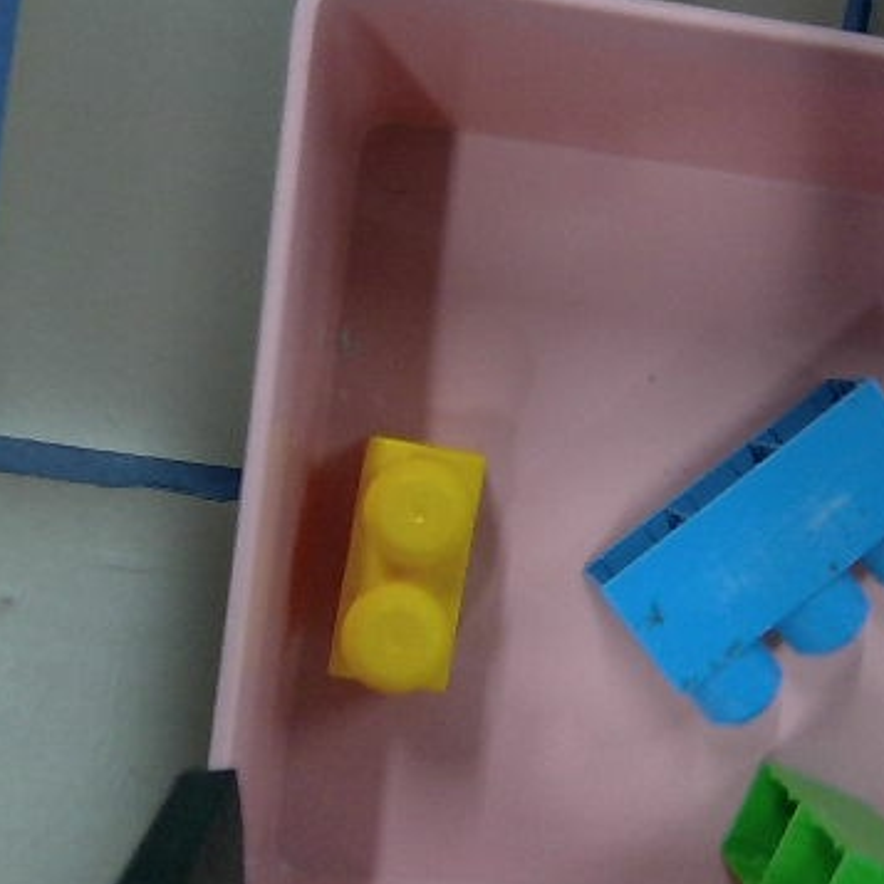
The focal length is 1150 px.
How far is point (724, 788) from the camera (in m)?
0.347
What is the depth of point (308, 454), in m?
0.309
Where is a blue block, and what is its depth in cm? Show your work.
Pixel: (749, 555)
Opposite edges: (721, 465), (853, 635)
Apparent size = √((853 − 721)² + (635 − 465)²) = 215 px
True size ≈ 5.9 cm
Depth = focal length × true size ÷ apparent size = 1150 × 5.9 ÷ 215 = 31.6 cm
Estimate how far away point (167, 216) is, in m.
0.332
